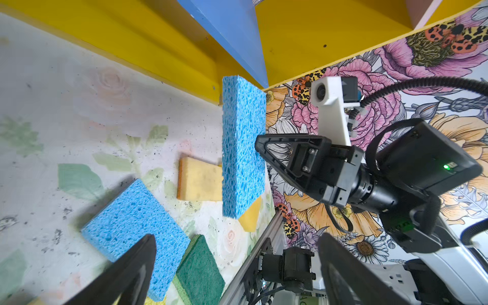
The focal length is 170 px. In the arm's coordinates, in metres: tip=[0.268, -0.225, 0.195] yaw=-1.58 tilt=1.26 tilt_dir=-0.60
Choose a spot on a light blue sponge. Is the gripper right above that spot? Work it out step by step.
Light blue sponge: pixel (244, 100)
Where the gripper would land: (87, 242)
Gap right in the picture ≈ 0.023 m
Gap up in the picture ≈ 0.112 m
Picture right, in the arm's axes = (cos(yaw), sin(yaw)) = (cos(-1.58), sin(-1.58)) = (-0.009, -1.000)
Picture up, in the arm's axes = (-sin(yaw), cos(yaw)) = (1.000, -0.009)
Move = gap right × picture right + gap up × picture up = 0.023 × (-0.009, -1.000) + 0.112 × (1.000, -0.009) = (0.112, -0.024) m
New position = tip + move = (0.268, -0.225) + (0.112, -0.024) = (0.380, -0.249) m
Length of the move = √(0.112² + (-0.024)²) = 0.115 m
Lined up (within 0.02 m)? 0.115 ≥ 0.02, so no
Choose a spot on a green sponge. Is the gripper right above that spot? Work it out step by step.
Green sponge: pixel (199, 282)
Where the gripper would land: (87, 242)
Gap right in the picture ≈ 0.170 m
Gap up in the picture ≈ -0.058 m
Picture right, in the arm's axes = (cos(yaw), sin(yaw)) = (cos(-1.58), sin(-1.58)) = (-0.009, -1.000)
Picture up, in the arm's axes = (-sin(yaw), cos(yaw)) = (1.000, -0.009)
Move = gap right × picture right + gap up × picture up = 0.170 × (-0.009, -1.000) + (-0.058) × (1.000, -0.009) = (-0.060, -0.169) m
New position = tip + move = (0.268, -0.225) + (-0.060, -0.169) = (0.208, -0.394) m
Length of the move = √((-0.060)² + (-0.169)²) = 0.179 m
Lined up (within 0.02 m)? 0.179 ≥ 0.02, so no
